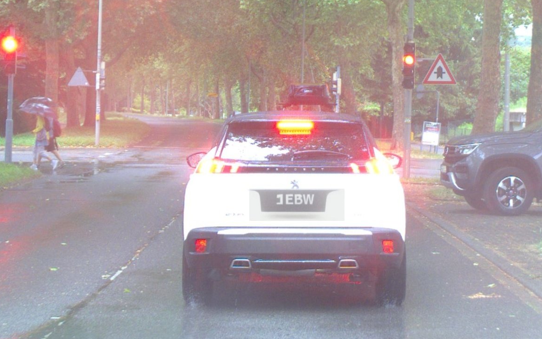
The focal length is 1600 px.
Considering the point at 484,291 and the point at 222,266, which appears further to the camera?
the point at 484,291

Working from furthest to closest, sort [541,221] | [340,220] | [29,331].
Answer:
1. [541,221]
2. [340,220]
3. [29,331]

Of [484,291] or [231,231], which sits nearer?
[231,231]

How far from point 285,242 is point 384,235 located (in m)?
0.75

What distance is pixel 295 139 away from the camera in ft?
39.5

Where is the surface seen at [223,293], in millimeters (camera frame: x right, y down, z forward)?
(-356, 920, 12015)

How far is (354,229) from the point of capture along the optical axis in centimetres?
1201

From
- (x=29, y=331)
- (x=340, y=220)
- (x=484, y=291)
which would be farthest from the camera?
(x=484, y=291)

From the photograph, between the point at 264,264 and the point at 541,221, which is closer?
the point at 264,264

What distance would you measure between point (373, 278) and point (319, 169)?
917mm

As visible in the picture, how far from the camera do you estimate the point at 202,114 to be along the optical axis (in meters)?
12.0

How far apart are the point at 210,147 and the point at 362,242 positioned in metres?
1.33

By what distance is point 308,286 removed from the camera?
12.0m

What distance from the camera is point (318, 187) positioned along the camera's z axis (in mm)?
11941

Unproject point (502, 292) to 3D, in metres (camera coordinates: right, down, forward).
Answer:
(2.05, 1.08, 14.09)

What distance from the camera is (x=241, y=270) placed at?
12.1 metres

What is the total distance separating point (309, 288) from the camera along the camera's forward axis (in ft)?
39.3

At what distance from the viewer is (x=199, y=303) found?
1214 centimetres

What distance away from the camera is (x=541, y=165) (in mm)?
24890

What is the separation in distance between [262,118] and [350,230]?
115cm

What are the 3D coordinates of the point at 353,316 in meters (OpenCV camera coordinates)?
(0.62, 1.09, 11.96)

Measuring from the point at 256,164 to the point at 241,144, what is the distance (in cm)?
18

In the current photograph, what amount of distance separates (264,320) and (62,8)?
60619mm
